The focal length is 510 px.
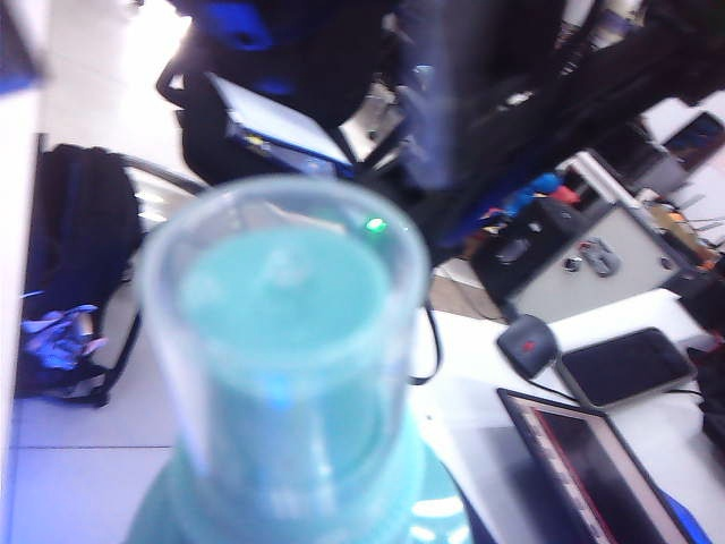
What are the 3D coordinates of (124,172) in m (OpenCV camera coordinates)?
(-0.478, -0.194, 0.995)

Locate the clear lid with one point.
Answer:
(283,329)

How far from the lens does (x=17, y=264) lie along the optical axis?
0.921ft

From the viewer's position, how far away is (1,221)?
29.1 cm

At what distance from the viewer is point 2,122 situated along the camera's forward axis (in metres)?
0.344

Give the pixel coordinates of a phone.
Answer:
(623,363)

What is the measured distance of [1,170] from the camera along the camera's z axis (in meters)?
0.316

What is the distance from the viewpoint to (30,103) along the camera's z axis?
375mm

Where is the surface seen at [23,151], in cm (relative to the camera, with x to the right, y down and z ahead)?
(-23.0, -8.0, 33.9)

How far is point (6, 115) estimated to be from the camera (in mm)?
351

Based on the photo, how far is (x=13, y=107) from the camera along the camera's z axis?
360mm

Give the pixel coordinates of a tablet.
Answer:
[589,465]

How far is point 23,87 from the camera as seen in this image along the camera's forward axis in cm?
9.7
